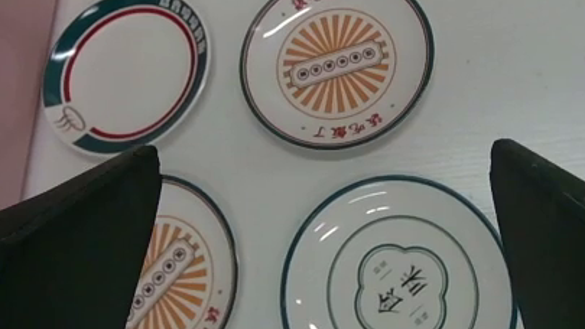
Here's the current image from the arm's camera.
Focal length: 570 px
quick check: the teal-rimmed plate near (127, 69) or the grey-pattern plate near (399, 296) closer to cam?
the grey-pattern plate
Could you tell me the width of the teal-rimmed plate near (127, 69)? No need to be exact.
approximately 0.18 m
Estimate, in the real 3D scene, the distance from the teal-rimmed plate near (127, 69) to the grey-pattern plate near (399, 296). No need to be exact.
approximately 0.34 m
